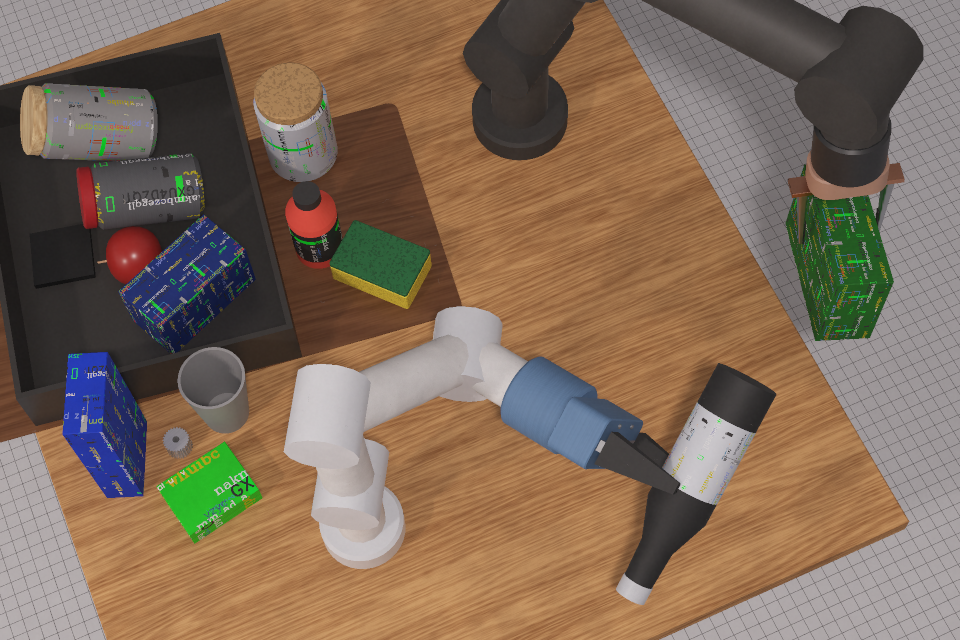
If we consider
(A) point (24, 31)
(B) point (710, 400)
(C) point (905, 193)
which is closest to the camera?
(B) point (710, 400)

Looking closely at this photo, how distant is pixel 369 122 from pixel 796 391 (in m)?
0.594

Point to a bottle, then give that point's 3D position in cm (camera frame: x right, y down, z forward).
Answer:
(313,225), at (-18.2, -10.3, 178.6)

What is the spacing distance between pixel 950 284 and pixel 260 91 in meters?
1.305

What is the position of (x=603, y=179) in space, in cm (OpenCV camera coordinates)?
(14.4, -16.4, 190.8)

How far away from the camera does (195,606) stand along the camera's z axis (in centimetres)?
170.1

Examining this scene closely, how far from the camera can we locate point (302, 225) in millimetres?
1787

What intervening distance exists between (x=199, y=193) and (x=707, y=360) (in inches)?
23.36

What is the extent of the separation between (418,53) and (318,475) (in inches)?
24.71

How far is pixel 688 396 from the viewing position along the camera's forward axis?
178.5 centimetres

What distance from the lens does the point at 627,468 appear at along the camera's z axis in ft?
4.893

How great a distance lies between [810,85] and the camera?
1506mm

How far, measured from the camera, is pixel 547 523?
5.668 feet

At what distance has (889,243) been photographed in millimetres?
2665

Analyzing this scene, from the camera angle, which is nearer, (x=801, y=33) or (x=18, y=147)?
(x=801, y=33)

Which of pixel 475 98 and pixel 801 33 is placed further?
pixel 475 98

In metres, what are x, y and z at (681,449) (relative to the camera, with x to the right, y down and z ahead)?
(0.183, 0.118, 1.490)

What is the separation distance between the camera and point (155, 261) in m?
1.791
